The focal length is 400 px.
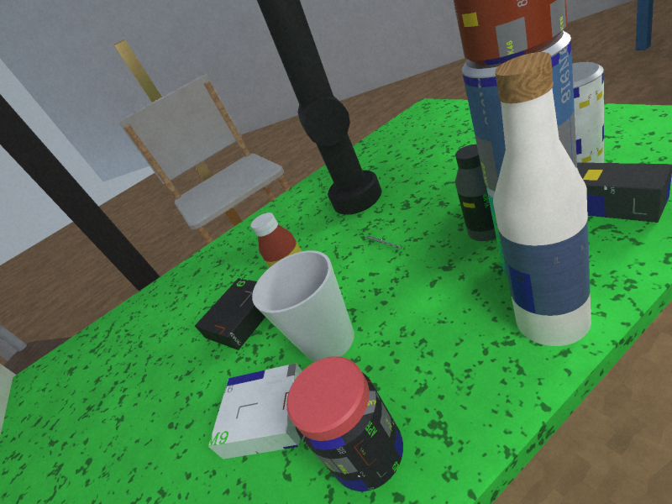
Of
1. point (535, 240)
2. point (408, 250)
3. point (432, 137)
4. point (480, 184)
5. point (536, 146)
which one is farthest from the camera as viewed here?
point (432, 137)

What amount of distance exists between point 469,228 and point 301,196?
1.240ft

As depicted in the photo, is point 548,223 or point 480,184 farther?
point 480,184

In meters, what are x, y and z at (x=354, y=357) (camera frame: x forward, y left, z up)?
(0.416, -0.019, -0.110)

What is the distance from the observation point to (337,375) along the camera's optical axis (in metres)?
0.286

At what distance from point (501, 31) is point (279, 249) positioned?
316 millimetres

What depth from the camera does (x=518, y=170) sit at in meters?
0.261

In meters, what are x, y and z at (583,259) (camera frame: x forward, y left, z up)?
(0.290, -0.181, -0.005)

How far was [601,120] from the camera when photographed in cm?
45.6

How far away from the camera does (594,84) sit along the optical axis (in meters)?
0.426

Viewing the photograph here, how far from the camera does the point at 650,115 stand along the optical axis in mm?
536

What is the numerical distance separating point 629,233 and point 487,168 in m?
0.186

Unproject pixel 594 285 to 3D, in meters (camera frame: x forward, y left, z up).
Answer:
(0.371, -0.241, -0.031)

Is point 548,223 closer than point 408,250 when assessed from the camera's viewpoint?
Yes

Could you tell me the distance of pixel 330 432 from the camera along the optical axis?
259mm

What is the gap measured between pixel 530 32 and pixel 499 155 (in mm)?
89

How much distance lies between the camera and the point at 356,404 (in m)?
0.263

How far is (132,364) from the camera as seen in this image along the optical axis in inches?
22.02

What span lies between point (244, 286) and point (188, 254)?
6.685ft

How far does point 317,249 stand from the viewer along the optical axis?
601 millimetres

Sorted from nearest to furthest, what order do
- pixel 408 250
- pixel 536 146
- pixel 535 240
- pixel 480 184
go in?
1. pixel 536 146
2. pixel 535 240
3. pixel 480 184
4. pixel 408 250

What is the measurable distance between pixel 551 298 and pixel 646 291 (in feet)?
0.365
